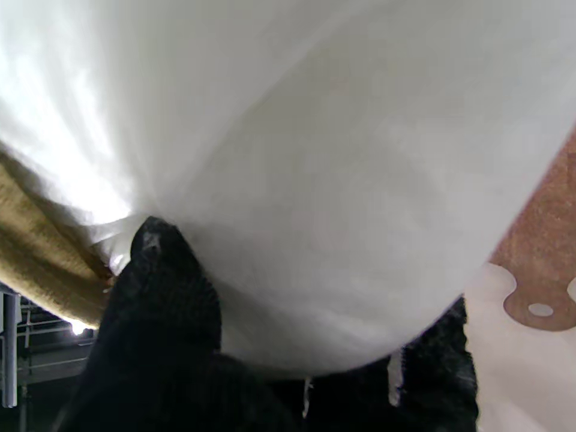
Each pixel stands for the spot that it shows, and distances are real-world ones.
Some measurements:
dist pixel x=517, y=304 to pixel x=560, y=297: 0.039 meters
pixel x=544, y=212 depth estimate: 0.365 meters
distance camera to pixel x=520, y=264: 0.379 meters
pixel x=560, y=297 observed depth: 0.352 meters
